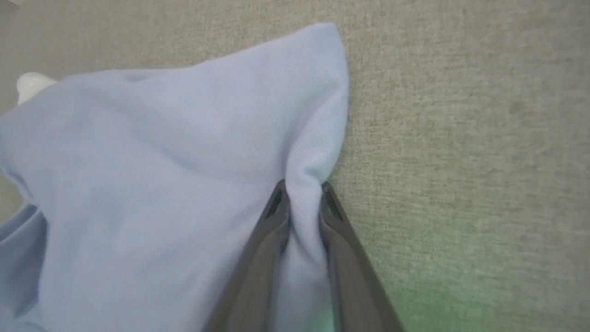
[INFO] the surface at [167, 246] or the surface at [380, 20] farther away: The surface at [167, 246].
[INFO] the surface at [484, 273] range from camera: 3.1 inches.
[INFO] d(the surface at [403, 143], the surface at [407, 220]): 1.2 inches.
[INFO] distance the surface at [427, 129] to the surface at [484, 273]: 2.2 inches.
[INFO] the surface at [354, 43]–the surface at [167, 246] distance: 5.3 inches.
